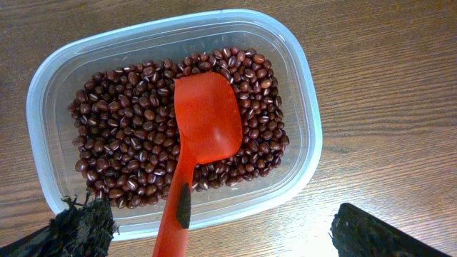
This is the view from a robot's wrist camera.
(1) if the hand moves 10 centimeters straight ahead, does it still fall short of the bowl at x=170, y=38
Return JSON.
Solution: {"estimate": false}
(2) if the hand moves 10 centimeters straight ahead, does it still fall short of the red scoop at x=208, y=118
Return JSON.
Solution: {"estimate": false}
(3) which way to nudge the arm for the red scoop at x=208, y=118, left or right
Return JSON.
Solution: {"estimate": "left"}
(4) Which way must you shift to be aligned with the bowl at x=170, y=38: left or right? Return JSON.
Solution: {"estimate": "left"}
